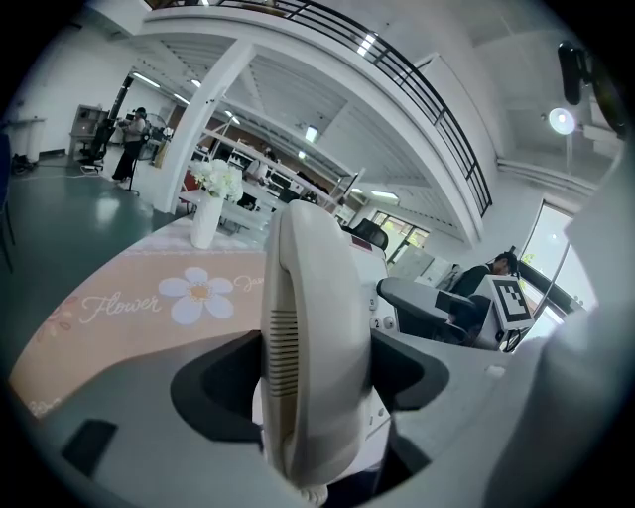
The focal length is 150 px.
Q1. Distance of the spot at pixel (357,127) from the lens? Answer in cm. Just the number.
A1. 211.2

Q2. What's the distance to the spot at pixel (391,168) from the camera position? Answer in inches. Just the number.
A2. 109.0

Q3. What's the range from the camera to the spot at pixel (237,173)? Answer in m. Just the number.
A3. 0.351

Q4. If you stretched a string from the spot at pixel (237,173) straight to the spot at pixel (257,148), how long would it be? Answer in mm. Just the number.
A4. 6424

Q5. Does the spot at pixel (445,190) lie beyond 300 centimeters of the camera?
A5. no

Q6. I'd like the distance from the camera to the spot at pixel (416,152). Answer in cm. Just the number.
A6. 150.2

